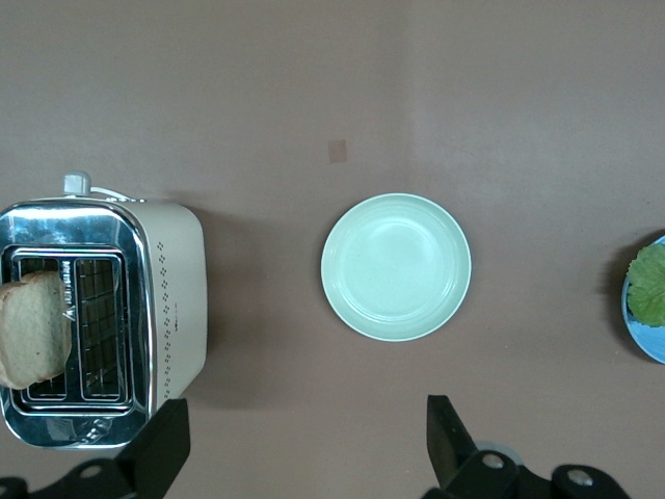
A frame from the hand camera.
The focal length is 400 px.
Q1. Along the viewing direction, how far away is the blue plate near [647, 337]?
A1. 21.7 inches

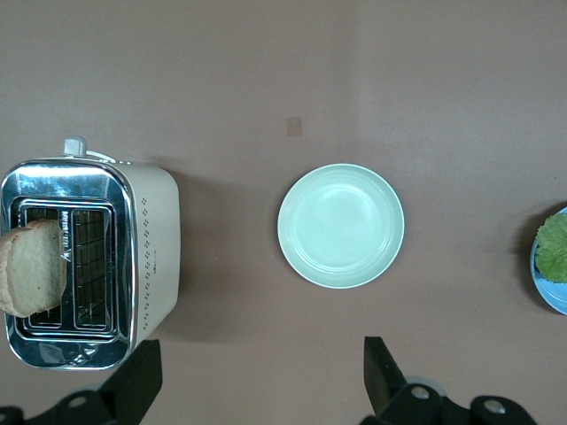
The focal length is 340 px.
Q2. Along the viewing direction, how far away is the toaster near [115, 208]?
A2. 14.9 inches

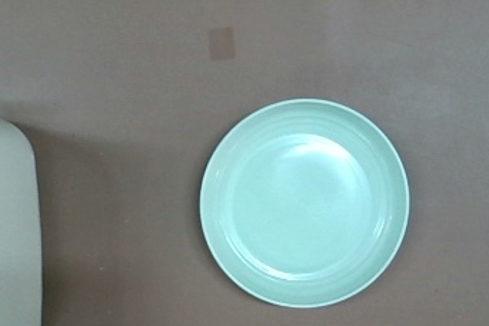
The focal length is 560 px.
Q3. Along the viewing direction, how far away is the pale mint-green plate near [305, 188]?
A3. 21.2 inches

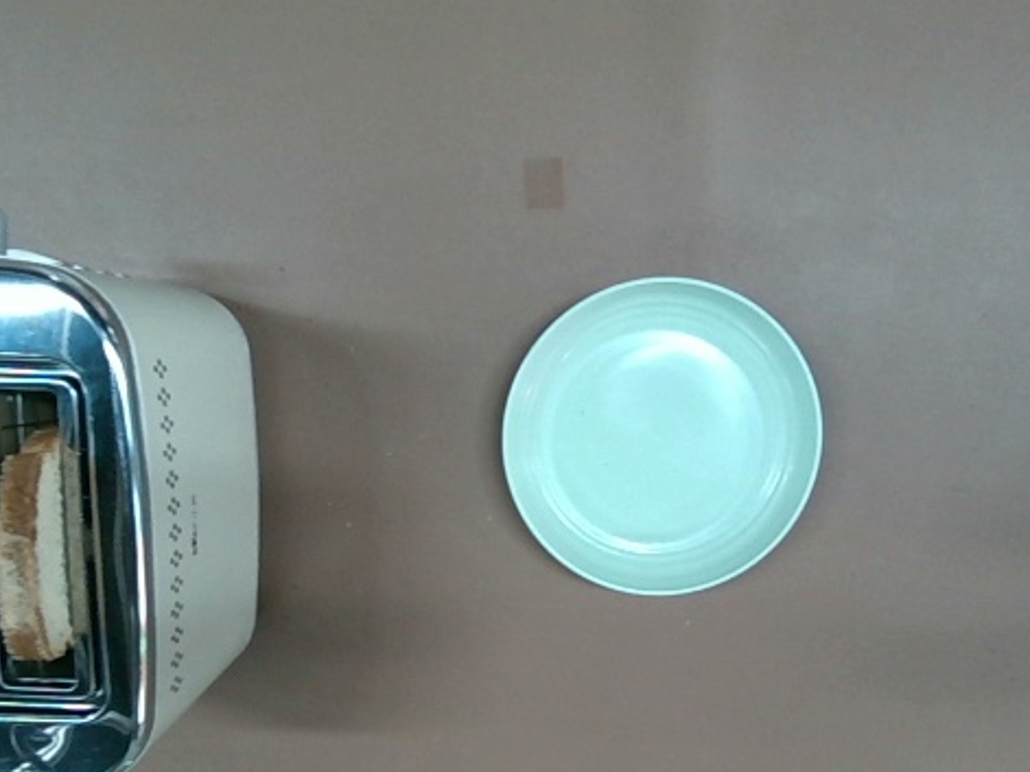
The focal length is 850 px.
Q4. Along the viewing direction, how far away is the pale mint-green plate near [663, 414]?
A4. 21.3 inches

